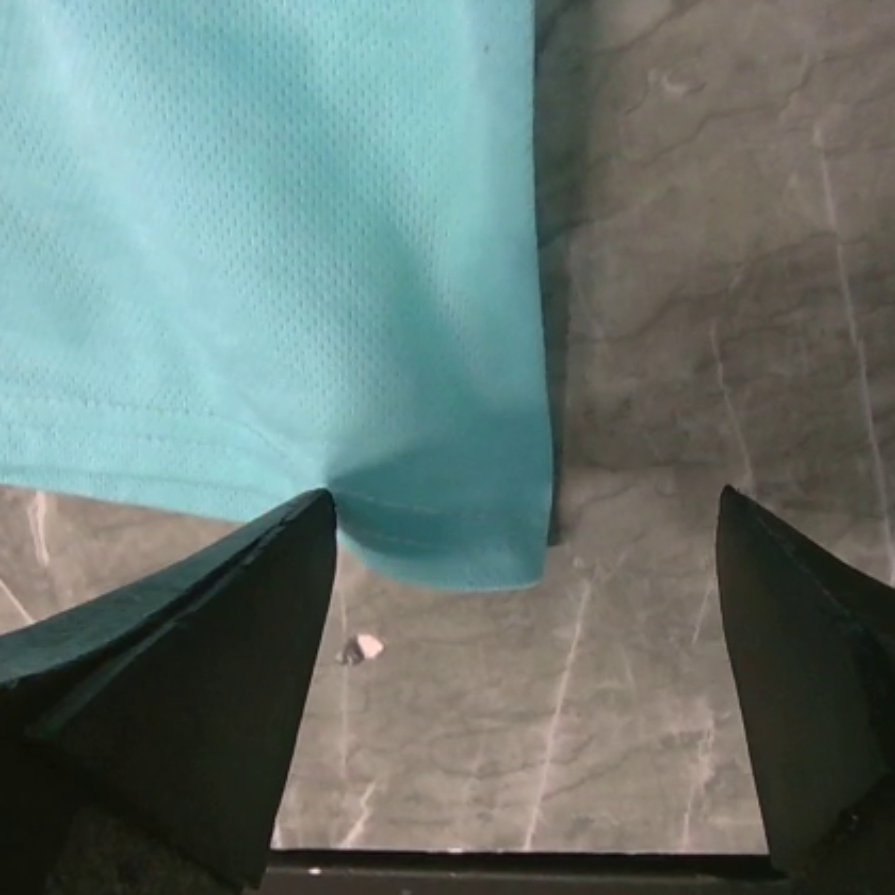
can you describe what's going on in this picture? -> a piece of light teal mesh fabric with a stitched hem lies across the upper left of a grey, veined surface. two dark gripper fingers reach in from the lower left and lower right, with the left one right by the fabric's bottom edge. a small pale and dark bit sits on the surface between them.
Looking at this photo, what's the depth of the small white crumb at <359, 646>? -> About 0.194 meters from the camera.
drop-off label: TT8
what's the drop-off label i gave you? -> the drop-off label is TT8.
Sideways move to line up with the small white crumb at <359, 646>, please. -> 0.039 meters left, more or less.
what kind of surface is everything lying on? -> a grey marble-look surface with pale veins
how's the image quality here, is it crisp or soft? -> a bit soft and grainy
